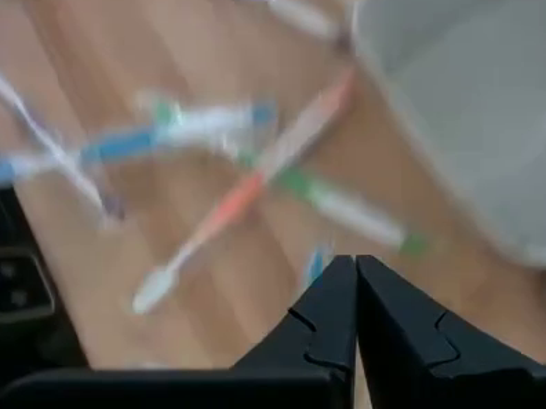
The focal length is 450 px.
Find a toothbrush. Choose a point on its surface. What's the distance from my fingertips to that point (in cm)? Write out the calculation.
Where the fingertips would meet: pixel (363, 279), depth ≈ 10.9 cm
Toothbrush: pixel (299, 137), depth ≈ 26.6 cm
Forward = object depth − fingertip depth = 26.6 − 10.9 = 15.7 cm
Right of the fingertips ≈ -2.2 cm
Down from the fingertips ≈ -5.7 cm
Straight-line distance = √(forward² + right² + down²) = √(15.7² + (-2.2)² + (-5.7)²) = 16.8 cm
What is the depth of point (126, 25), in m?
0.305
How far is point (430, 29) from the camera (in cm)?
25.1
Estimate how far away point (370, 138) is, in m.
0.261
